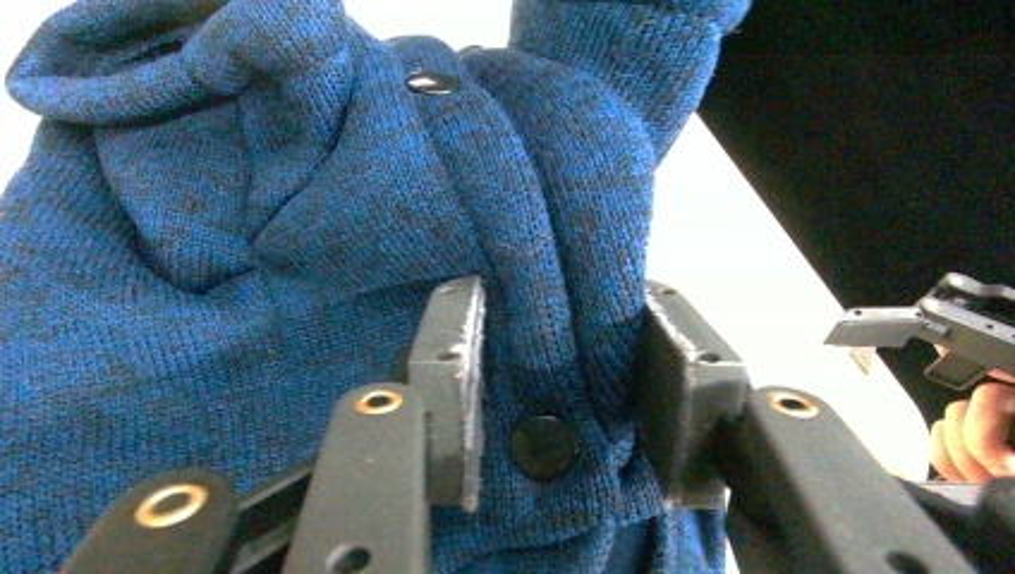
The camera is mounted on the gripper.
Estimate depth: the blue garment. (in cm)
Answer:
14 cm.
